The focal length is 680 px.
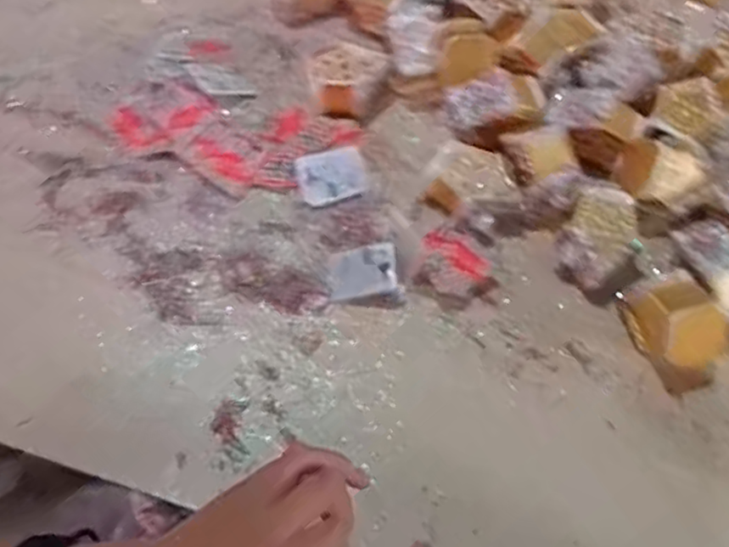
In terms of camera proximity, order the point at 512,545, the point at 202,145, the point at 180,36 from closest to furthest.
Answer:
the point at 512,545 → the point at 202,145 → the point at 180,36

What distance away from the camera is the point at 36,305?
590 millimetres

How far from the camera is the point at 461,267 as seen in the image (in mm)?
592

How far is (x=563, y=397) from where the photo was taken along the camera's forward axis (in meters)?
0.550

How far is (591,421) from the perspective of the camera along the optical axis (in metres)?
0.540

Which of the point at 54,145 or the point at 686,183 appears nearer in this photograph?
the point at 686,183

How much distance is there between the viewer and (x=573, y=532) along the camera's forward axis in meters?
0.509

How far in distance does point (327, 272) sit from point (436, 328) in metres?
0.107

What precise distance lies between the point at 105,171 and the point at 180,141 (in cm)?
7.7

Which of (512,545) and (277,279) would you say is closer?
(512,545)

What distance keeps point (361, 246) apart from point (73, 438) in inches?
11.09

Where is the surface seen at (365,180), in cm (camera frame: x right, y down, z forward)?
(0.1, -8.6, 62.8)

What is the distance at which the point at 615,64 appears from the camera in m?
0.623

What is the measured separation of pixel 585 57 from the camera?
63.7 centimetres

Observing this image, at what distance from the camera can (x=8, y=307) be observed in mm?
591

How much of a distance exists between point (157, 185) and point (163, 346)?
0.517ft

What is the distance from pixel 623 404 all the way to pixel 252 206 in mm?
360

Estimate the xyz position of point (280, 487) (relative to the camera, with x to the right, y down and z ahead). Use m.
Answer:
(-0.044, 0.113, 0.359)

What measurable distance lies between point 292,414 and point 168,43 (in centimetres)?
41.9

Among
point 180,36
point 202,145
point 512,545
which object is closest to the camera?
point 512,545

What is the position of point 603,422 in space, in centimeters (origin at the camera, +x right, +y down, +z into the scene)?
(19.0, 11.8, 53.9)

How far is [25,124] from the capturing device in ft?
2.194

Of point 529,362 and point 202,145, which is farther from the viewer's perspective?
point 202,145
